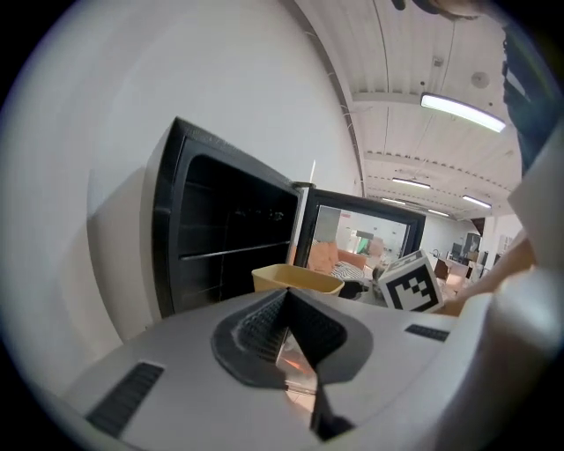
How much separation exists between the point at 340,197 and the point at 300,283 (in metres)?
0.260

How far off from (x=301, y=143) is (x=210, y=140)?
1012 millimetres

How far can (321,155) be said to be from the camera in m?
1.318

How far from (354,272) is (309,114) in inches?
50.11

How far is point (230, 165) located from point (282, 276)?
280mm

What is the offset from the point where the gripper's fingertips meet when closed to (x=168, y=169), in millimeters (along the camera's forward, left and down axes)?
(9, 144, -118)

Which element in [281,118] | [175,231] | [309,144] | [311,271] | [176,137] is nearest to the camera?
[176,137]

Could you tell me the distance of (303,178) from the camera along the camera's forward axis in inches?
44.24

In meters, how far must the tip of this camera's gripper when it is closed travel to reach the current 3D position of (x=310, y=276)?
0.196

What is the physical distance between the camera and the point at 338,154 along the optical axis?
6.023 ft

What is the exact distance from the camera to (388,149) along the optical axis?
2.474m

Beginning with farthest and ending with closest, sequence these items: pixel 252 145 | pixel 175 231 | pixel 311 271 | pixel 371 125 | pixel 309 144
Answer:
pixel 371 125 > pixel 309 144 > pixel 252 145 > pixel 311 271 > pixel 175 231

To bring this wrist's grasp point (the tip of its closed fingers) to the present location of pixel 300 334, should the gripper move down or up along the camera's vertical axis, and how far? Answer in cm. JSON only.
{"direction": "down", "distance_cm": 2.5}

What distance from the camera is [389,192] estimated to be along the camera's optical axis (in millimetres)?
4582

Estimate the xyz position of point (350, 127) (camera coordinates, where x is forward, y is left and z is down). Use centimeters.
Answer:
(206.7, -124.7, -187.9)

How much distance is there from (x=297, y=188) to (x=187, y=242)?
0.415m

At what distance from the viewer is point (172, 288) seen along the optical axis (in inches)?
5.75

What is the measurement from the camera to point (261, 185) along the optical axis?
0.989ft

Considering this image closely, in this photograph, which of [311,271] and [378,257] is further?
[378,257]

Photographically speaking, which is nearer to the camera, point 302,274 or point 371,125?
point 302,274

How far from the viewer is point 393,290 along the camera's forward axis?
114mm

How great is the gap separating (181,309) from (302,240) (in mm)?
338

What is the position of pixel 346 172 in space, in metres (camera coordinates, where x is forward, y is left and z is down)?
(2.500, -1.267, -1.087)

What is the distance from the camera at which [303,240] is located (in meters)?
0.398

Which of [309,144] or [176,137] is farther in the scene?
[309,144]

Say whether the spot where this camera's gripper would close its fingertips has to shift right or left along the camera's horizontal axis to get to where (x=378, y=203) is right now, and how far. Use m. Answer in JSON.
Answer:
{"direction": "right", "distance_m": 0.262}

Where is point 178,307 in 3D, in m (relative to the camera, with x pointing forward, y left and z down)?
(0.156, 0.169, 0.132)
